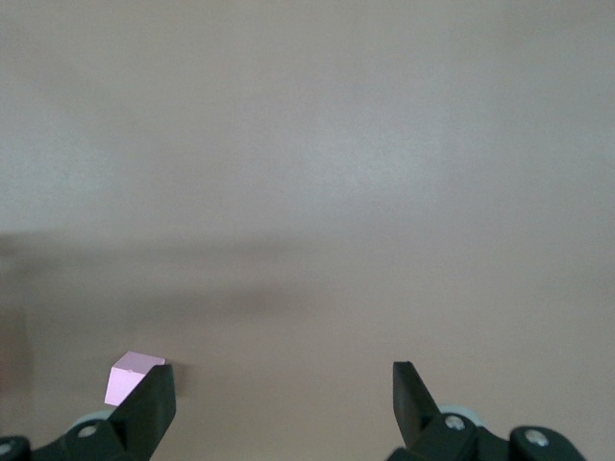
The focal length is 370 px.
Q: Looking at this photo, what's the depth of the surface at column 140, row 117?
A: 57.7 cm.
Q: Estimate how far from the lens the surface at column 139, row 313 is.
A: 61.3 cm.
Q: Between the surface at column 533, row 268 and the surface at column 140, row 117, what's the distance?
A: 67.3 cm.
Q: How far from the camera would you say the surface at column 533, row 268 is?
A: 60.2 cm.
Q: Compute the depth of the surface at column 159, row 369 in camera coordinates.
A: 14.2 cm.
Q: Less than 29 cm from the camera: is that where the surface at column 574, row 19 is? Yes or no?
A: No.
